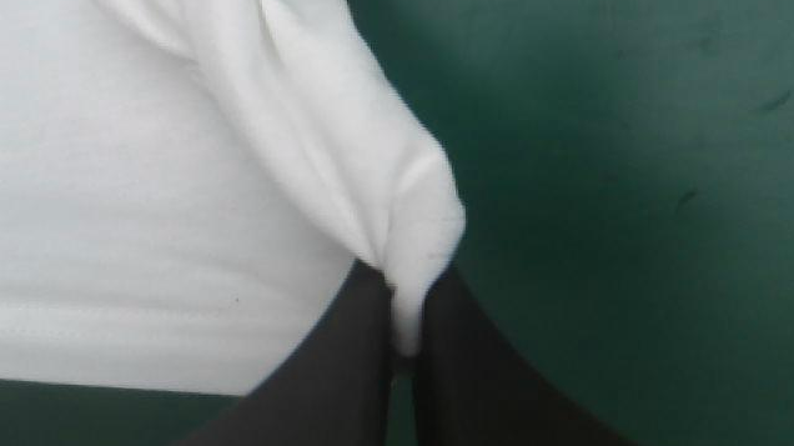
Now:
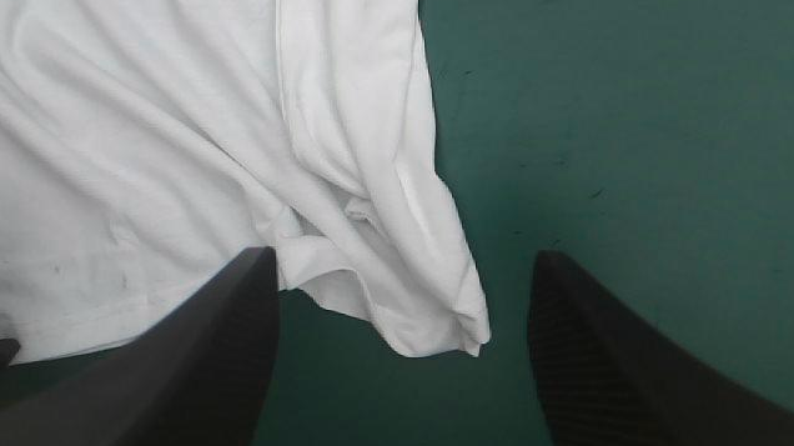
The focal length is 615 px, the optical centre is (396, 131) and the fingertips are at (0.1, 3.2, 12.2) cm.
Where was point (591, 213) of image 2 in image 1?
[763, 138]
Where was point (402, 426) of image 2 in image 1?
out of view
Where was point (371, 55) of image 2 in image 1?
out of view
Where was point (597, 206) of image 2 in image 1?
[777, 126]
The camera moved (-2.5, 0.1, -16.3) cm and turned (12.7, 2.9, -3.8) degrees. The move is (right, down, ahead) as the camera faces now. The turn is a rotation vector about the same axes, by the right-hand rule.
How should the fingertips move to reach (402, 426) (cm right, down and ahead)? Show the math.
Match in image 1: out of view, so can't triangulate
Depth: about 32.1 cm
Right of the camera = (x - centre x) * depth / focal length = (402 - 396) * 32.1 / 615 = 0.3 cm
Down from the camera = (y - centre y) * depth / focal length = (426 - 131) * 32.1 / 615 = 15.4 cm
From the fingertips = (right, down, depth) - fingertips = (0.3, 15.4, 32.1) - (0.1, 3.2, 12.2) = (0.2, 12.2, 19.9) cm
Would closing now pinch that exact spot? no
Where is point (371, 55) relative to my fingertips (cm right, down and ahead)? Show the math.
Match in image 1: out of view, so can't triangulate
Depth: about 33.2 cm
Right of the camera = (x - centre x) * depth / focal length = (371 - 396) * 33.2 / 615 = -1.3 cm
Down from the camera = (y - centre y) * depth / focal length = (55 - 131) * 33.2 / 615 = -4.1 cm
From the fingertips = (right, down, depth) - fingertips = (-1.3, -4.1, 33.2) - (0.1, 3.2, 12.2) = (-1.4, -7.3, 21.0) cm
Would closing now pinch that exact spot? no
